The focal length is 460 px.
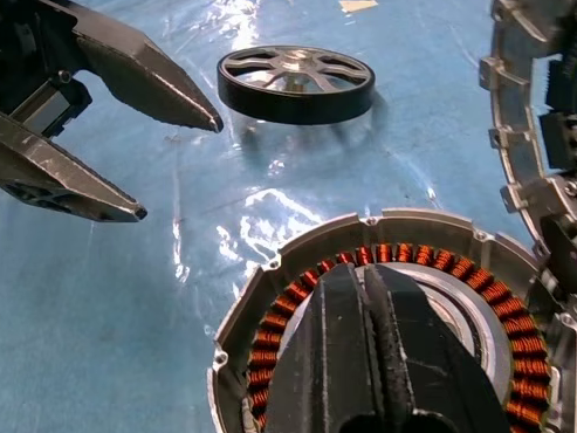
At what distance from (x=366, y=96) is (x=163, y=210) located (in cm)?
11.4

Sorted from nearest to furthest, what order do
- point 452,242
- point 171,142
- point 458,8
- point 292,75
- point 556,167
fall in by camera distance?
1. point 556,167
2. point 452,242
3. point 292,75
4. point 171,142
5. point 458,8

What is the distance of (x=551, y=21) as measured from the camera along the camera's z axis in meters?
0.10

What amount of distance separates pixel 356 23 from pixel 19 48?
24.3 cm

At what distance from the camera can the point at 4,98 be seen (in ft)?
0.50

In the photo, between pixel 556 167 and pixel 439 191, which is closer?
pixel 556 167

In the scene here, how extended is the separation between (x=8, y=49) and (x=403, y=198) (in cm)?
15.1

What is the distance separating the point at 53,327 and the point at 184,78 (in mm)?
113

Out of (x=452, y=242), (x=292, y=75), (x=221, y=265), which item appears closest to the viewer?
(x=452, y=242)

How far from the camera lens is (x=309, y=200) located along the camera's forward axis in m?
0.21

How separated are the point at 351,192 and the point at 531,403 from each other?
12.0cm

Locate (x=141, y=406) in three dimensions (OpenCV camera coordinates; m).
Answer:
(-0.048, 0.062, 0.150)

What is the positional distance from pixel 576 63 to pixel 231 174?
6.49 inches

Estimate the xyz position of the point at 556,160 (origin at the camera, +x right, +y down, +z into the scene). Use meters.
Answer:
(0.065, -0.013, 0.109)

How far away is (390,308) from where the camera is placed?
2.92 inches

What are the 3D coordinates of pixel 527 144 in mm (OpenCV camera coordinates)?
(61, -18, 116)

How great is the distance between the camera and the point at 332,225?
5.84 inches

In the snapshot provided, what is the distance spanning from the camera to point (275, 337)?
5.21 inches

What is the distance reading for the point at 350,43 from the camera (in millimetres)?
315

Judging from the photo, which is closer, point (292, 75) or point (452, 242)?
point (452, 242)

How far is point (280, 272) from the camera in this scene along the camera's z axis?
0.14 metres

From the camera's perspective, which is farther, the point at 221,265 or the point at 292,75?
the point at 292,75

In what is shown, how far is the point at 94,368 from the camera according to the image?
6.52 inches
